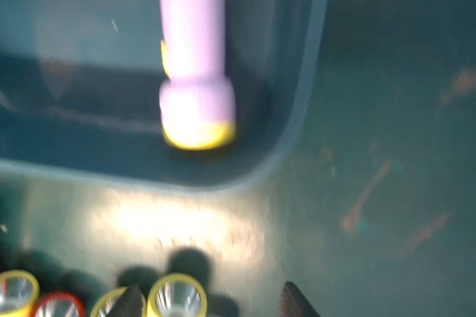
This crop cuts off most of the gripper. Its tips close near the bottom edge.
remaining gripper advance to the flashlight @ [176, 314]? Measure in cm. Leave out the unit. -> 6.7
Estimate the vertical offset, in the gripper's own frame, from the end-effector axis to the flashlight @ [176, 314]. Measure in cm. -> 9.9 down
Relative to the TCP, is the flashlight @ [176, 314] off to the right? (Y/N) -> N
